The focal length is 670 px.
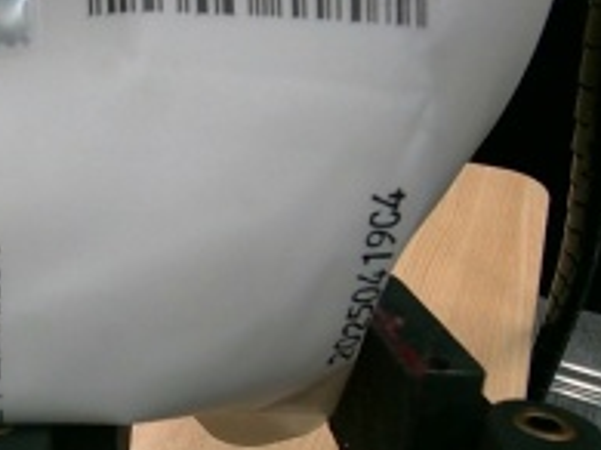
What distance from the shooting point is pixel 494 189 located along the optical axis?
15.29 inches

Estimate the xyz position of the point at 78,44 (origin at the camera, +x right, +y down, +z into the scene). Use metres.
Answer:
(-0.020, -0.017, 0.060)

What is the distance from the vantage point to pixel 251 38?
2.51 inches

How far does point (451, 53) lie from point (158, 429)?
0.18 m

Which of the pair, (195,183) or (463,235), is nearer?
(195,183)

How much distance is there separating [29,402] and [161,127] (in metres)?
0.03

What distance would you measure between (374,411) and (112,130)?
0.05 metres

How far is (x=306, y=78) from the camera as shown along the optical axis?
6.5 cm

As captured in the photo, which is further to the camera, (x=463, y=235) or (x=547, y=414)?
(x=463, y=235)

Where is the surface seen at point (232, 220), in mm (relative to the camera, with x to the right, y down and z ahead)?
(-6, 0, 63)

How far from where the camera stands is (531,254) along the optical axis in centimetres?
33.5

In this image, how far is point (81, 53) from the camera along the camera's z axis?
60mm

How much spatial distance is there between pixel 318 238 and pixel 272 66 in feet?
0.06

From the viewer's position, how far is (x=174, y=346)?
64mm

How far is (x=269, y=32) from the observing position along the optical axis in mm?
64

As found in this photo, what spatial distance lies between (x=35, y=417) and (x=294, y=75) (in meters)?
0.04

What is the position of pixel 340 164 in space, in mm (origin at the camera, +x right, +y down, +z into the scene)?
(3, -6, 67)

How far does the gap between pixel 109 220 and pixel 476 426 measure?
45 millimetres

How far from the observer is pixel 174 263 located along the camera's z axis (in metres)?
0.06

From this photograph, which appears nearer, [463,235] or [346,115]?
[346,115]

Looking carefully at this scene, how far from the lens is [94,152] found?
0.06m
